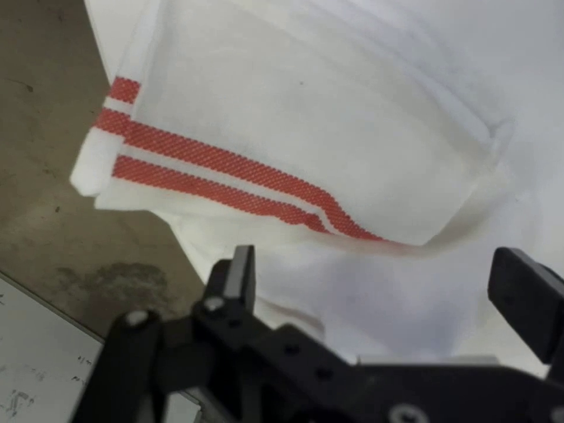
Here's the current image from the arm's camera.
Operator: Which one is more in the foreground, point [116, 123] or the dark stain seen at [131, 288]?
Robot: Point [116, 123].
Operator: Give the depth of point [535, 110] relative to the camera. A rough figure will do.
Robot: 8 in.
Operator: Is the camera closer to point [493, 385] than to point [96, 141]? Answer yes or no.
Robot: Yes.
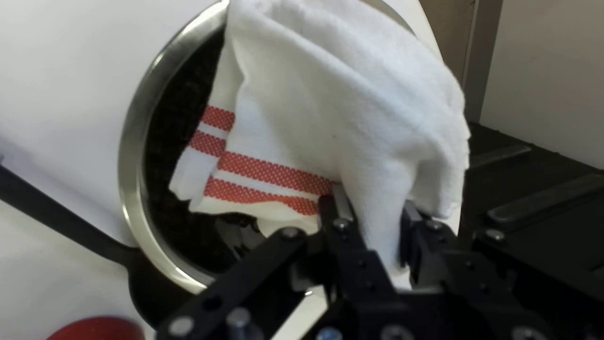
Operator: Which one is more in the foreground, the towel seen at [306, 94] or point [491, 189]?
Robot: The towel seen at [306, 94].
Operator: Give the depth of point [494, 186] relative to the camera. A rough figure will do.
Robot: 33 in.
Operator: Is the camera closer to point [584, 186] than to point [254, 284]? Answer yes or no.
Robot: No.
